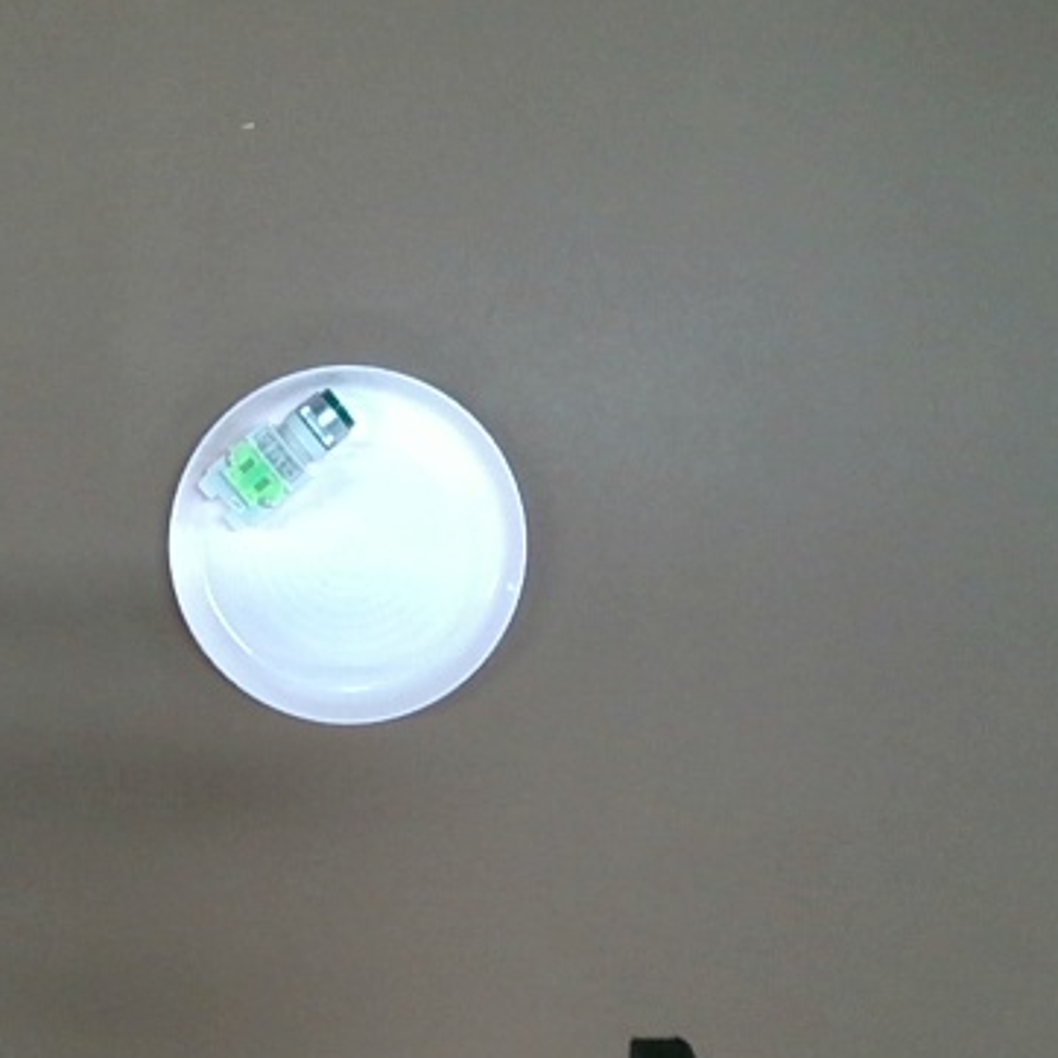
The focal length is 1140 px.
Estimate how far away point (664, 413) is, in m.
0.59
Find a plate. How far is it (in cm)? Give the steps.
Position in the image: (349, 609)
Opposite edges: (347, 366), (347, 723)
Size in pixels = 723 - 366 = 357 px
Real size: about 18.5 cm
Depth = focal length * real size / size in pixels = 1140 * 18.5 / 357 = 59.1 cm
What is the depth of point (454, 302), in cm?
58.1
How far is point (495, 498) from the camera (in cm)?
58.9
